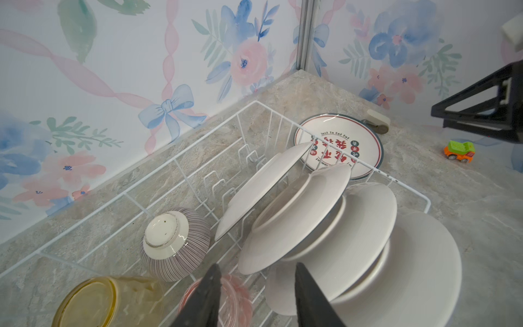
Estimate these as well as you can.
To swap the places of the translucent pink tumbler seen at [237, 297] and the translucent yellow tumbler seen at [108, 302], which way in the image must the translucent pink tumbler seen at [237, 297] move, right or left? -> left
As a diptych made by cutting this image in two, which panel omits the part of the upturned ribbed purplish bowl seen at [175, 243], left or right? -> right
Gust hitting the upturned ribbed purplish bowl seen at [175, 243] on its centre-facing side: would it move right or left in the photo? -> left
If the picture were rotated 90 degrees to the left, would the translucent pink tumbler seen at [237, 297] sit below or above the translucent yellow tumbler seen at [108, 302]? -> above
